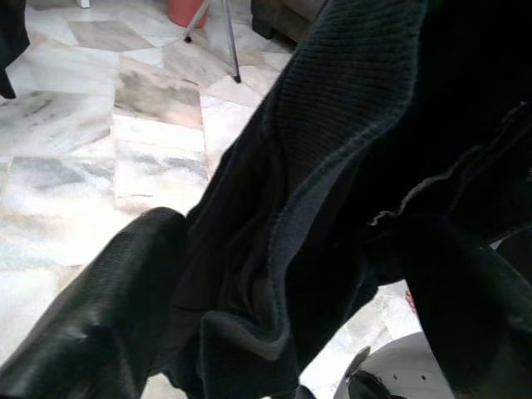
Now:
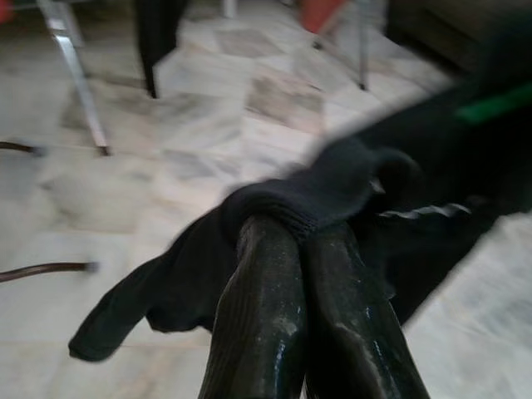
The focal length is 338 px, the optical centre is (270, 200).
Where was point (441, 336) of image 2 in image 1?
hidden
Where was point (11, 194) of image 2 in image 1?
out of view
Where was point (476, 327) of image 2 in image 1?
hidden
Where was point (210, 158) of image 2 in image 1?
[76, 162]
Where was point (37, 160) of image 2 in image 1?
out of view
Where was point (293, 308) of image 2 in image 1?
on the gripper
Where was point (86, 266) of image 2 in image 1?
out of view
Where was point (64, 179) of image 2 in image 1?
out of view
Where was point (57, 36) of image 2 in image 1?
out of view
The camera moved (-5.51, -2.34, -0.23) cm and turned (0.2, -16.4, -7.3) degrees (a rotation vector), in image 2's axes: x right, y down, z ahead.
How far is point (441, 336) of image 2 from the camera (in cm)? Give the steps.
In image 1: hidden, so can't triangulate
Depth by eye ≈ 88.7 cm
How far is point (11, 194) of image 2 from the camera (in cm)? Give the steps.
In image 1: out of view, so can't triangulate
Depth by eye ≈ 93.0 cm
